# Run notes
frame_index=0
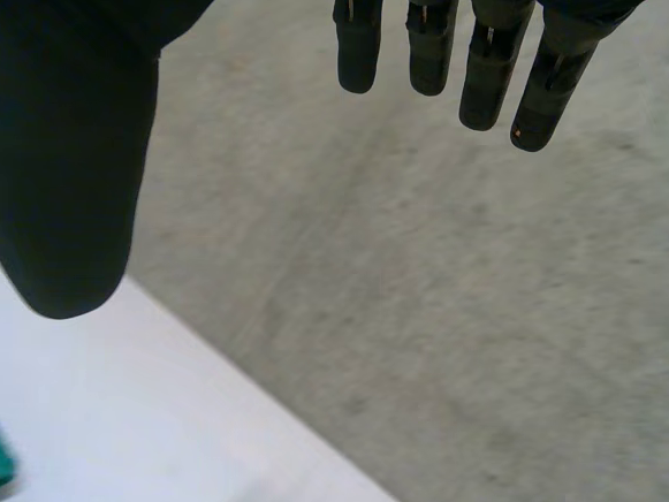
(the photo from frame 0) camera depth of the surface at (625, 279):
55.3 cm
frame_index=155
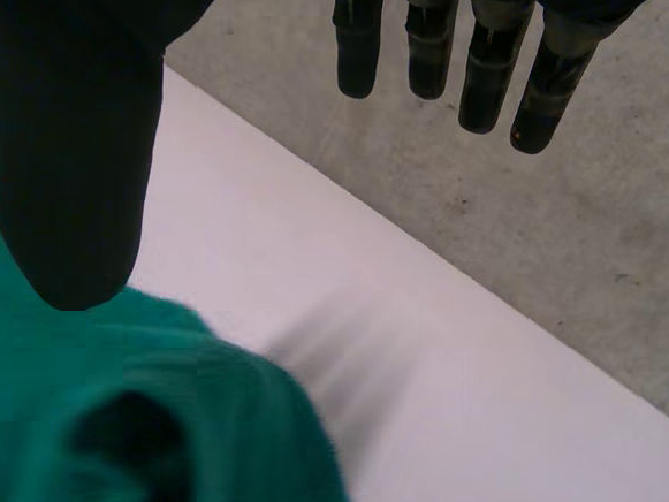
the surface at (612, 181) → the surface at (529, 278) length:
14.7 cm
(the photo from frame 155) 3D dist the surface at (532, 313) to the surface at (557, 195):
15.5 cm
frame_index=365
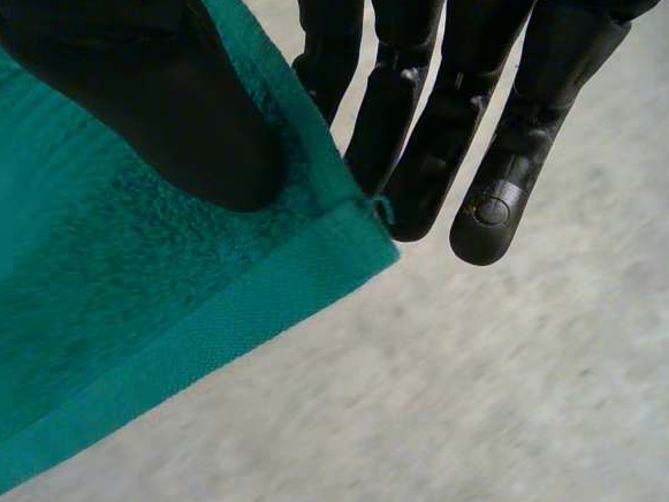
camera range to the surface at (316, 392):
53.8 cm
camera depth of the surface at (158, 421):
50.6 cm
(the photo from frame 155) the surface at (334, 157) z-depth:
64.5 cm
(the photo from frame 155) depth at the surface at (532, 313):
57.8 cm
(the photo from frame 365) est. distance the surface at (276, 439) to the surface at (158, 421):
13.4 cm
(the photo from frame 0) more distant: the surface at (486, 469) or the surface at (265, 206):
the surface at (265, 206)
